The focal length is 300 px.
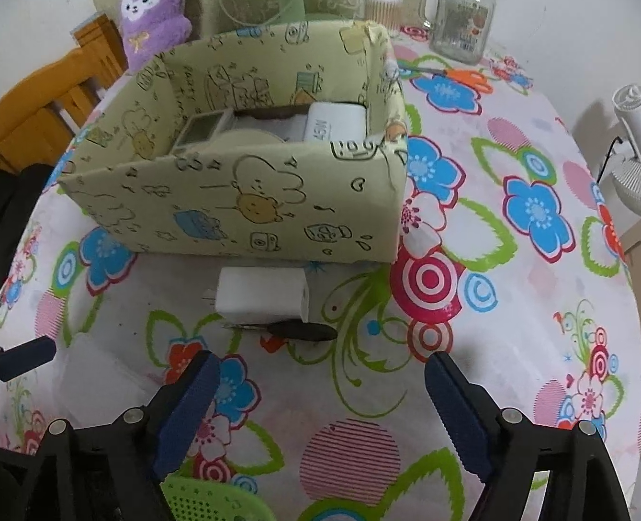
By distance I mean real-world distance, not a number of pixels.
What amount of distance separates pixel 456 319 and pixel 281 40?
233 mm

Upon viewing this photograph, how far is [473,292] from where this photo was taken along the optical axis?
0.174m

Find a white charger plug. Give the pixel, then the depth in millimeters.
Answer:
(264,294), 145 millimeters

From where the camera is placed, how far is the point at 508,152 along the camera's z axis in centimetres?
22.6

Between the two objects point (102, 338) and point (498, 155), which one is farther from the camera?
point (498, 155)

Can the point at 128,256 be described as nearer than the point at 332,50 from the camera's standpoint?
No

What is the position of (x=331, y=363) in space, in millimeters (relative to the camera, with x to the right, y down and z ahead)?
(7, 59, 162)

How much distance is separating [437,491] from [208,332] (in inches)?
6.85

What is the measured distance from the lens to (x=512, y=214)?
0.197 m

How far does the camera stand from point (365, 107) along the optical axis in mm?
218

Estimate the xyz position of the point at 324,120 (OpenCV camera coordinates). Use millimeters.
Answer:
(3, -103, 200)

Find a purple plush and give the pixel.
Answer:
(151, 10)

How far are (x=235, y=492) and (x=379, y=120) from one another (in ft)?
0.711

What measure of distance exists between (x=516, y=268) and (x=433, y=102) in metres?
0.191

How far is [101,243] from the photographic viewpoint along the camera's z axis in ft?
0.698

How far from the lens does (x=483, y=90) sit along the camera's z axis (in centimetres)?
27.4

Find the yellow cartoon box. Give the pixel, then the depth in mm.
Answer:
(247,206), 129 mm

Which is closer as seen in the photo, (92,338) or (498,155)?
(92,338)

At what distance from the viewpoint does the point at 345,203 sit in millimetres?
122

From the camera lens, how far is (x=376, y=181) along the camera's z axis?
10.9cm
